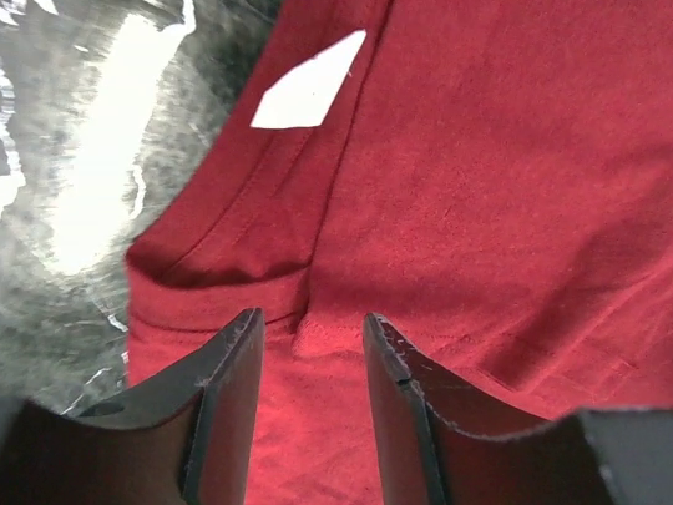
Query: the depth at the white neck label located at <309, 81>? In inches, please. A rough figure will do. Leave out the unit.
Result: 6
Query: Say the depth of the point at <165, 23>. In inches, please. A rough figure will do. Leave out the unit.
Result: 5
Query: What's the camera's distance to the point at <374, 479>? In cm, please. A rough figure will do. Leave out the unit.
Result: 25
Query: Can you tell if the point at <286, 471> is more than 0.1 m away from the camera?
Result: Yes
